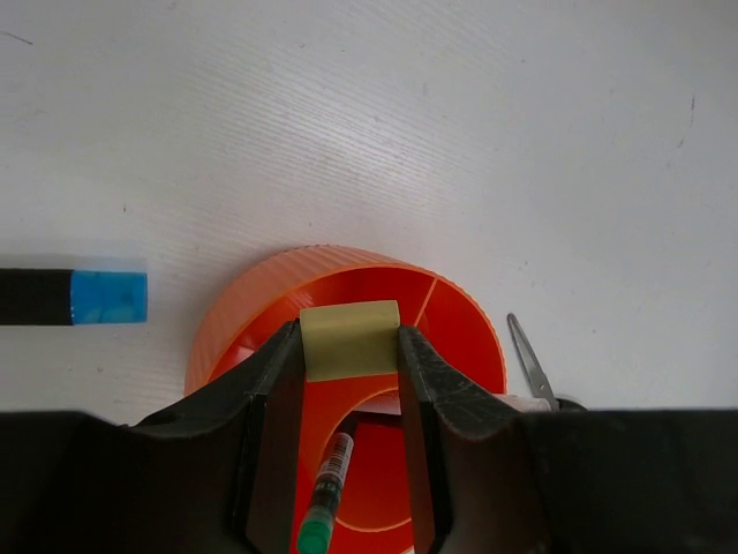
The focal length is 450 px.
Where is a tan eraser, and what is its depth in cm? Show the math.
Position in the image: (349, 339)
Endpoints: (348, 303), (355, 377)
Apparent span = √((355 − 348)² + (377 − 303)²) = 74 px
Actual span ≈ 2.4 cm
Distance = focal length × actual span / apparent span = 450 × 2.4 / 74 = 14.6 cm
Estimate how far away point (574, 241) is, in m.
0.351
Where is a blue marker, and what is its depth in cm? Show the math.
Position in the image: (37, 297)
Endpoints: (73, 270), (73, 324)
Apparent span = 324 − 270 = 54 px
Actual span ≈ 2.6 cm
Distance = focal length × actual span / apparent span = 450 × 2.6 / 54 = 21.7 cm
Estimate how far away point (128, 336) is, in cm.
23.7
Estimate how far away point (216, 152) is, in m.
0.238
